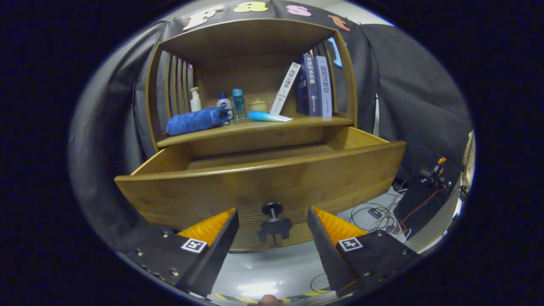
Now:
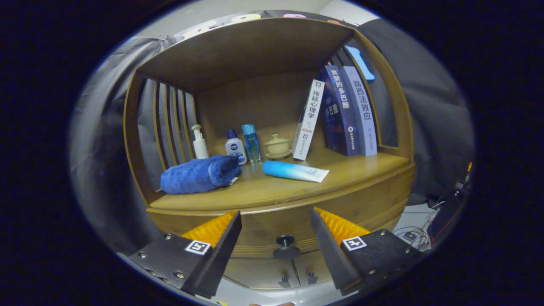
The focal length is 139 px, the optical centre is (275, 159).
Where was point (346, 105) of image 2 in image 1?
[312, 81]
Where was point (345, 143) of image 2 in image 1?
[308, 106]
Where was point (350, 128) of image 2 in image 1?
[313, 97]
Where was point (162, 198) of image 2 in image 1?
[167, 139]
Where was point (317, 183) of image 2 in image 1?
[284, 122]
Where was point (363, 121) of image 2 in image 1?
[322, 93]
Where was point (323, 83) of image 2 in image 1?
[299, 65]
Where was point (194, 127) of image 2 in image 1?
[193, 89]
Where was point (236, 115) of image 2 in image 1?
[228, 82]
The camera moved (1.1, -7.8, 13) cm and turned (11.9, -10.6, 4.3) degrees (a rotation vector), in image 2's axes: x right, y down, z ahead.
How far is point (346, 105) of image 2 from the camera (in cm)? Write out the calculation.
In image 1: (312, 81)
Lens distortion: too large to triangulate
Depth by eye ≈ 27.0 cm
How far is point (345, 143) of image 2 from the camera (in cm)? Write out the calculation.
In image 1: (308, 106)
Lens distortion: too large to triangulate
Depth by eye ≈ 30.0 cm
